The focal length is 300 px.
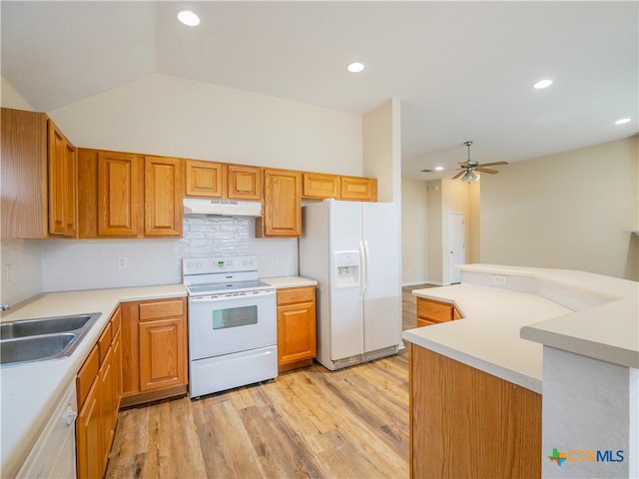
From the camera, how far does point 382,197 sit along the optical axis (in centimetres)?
361

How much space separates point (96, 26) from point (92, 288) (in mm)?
2044

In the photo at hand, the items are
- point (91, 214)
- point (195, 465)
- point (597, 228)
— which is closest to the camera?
point (195, 465)

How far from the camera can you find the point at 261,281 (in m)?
3.10

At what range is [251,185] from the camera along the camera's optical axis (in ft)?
9.89

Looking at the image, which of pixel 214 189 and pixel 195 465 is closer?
pixel 195 465

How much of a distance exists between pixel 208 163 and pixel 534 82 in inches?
135

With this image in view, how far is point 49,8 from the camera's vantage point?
157cm

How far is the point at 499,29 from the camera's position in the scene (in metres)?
2.26

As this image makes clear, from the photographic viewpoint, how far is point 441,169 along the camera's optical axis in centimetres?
694

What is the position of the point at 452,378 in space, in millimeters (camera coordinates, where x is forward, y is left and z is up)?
(1123, -506, -528)

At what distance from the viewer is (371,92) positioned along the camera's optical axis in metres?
3.29

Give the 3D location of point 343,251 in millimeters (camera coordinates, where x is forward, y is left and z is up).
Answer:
(3023, -250, -127)

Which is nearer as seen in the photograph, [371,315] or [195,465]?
[195,465]

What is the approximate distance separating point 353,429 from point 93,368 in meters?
1.67

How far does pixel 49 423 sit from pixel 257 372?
1.96 metres

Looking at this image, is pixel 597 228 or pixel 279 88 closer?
pixel 279 88

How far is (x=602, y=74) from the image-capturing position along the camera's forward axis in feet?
9.61

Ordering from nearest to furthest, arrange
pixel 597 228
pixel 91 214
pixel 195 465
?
pixel 195 465
pixel 91 214
pixel 597 228

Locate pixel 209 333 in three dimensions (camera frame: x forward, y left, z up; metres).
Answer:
(2.53, 0.94, -0.81)

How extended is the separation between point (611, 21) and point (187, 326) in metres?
4.04

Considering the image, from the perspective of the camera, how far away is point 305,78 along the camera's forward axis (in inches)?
118

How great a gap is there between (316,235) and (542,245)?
17.2 feet
